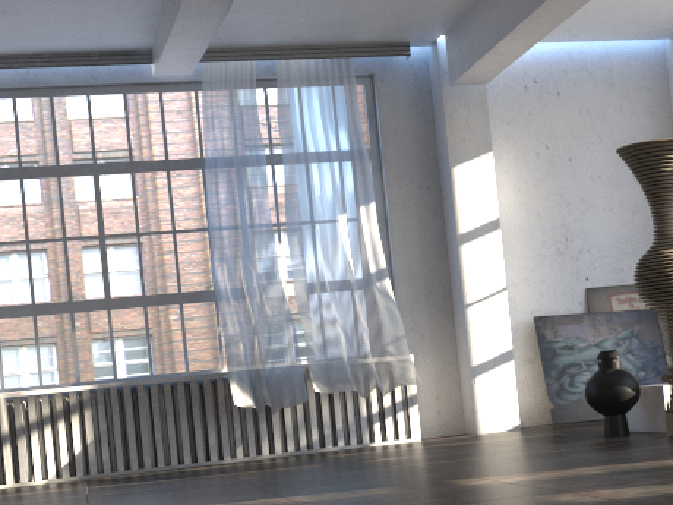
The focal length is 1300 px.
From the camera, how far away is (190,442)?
12262 mm

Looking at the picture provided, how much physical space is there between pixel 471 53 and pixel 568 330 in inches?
122

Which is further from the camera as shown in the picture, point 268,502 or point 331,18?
point 331,18

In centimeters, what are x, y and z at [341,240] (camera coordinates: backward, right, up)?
(-1275, 5, 11)

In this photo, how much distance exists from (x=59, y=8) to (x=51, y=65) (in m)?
1.41

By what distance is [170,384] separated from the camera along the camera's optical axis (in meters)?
12.6

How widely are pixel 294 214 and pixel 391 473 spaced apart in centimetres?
467

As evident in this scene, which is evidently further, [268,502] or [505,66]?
[505,66]

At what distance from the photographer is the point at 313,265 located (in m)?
12.7

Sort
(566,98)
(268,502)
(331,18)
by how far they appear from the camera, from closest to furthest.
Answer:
(268,502)
(331,18)
(566,98)

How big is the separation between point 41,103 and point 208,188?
174 cm

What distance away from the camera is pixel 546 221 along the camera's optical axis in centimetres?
1355

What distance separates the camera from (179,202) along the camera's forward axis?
12.8 metres

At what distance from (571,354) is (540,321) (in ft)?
1.54

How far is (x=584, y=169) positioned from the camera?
13.7 m

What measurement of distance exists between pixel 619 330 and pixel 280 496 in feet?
22.1

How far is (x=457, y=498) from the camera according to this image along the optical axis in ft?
20.8

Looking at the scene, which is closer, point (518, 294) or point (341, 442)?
point (341, 442)

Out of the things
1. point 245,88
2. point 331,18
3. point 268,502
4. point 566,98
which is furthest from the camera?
point 566,98

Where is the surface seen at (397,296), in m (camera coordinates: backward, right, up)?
(-13.12, 0.62, -0.45)

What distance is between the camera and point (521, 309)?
13380 mm

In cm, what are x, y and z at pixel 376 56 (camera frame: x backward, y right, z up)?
(-1308, 41, 194)

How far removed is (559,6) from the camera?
1049 centimetres
